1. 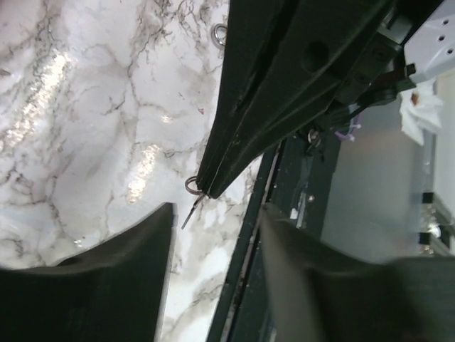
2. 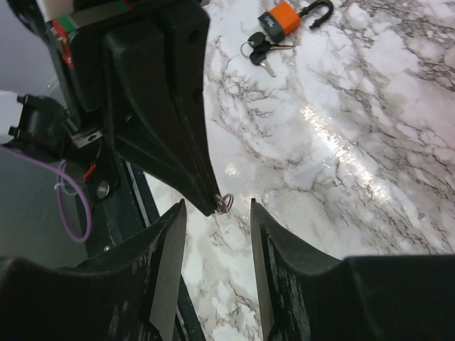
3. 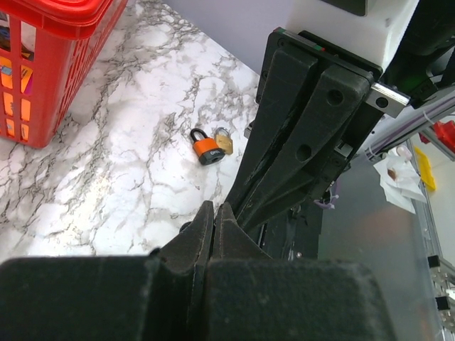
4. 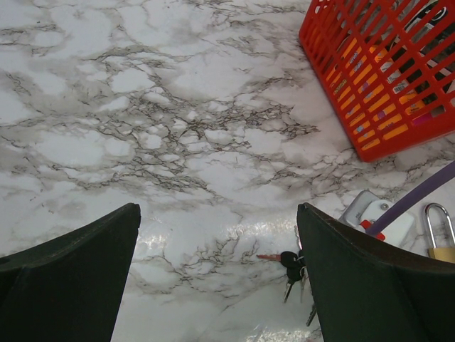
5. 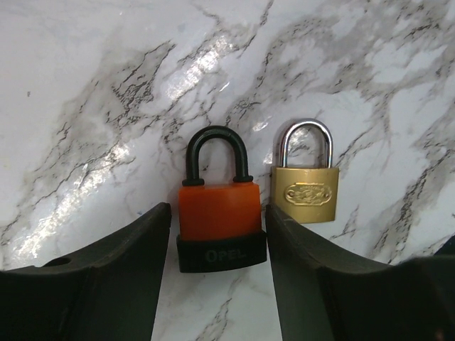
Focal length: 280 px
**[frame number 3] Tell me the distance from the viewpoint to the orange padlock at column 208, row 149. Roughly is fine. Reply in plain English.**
I'd estimate 488 millimeters.

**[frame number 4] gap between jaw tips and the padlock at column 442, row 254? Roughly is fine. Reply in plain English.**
The padlock at column 442, row 254 is 418 millimeters away.

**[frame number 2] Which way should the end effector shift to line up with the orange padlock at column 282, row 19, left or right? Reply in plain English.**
Right, judging by the image.

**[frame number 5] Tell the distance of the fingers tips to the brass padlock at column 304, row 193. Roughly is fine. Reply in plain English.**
Close to 49 millimeters.

